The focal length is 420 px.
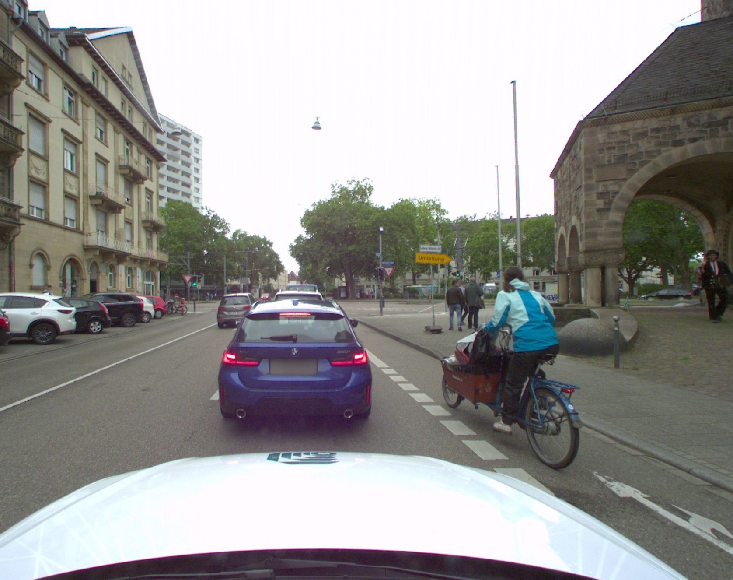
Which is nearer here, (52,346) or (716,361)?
(716,361)

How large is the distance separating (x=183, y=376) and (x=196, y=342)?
5684mm

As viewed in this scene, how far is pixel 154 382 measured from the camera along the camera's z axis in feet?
22.6

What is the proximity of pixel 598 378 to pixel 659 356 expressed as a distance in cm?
247

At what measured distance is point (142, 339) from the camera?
14174 millimetres

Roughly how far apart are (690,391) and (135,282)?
122 feet

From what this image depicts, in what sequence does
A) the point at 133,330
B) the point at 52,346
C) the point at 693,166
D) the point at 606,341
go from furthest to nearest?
the point at 133,330 → the point at 693,166 → the point at 52,346 → the point at 606,341

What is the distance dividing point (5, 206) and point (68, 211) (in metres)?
7.90

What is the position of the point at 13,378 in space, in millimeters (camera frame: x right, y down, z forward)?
(-7089, 1753, 7419)

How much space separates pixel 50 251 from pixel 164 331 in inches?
426

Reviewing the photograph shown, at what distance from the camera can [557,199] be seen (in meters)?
21.2

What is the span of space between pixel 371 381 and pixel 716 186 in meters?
18.8

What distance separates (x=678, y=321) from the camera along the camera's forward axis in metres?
13.1

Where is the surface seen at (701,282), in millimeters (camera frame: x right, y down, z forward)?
(8679, -179, 13008)

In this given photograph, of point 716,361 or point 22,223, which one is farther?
point 22,223

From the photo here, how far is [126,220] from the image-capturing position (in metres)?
32.9

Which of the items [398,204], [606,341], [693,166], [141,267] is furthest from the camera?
[398,204]

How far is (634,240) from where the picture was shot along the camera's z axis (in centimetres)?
6065

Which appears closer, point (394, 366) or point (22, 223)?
point (394, 366)

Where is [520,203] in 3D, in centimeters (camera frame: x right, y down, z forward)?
(463, -269, 1435)

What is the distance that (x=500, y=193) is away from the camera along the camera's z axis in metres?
23.9

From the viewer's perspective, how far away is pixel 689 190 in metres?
19.4

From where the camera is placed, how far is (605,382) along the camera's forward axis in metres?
7.34
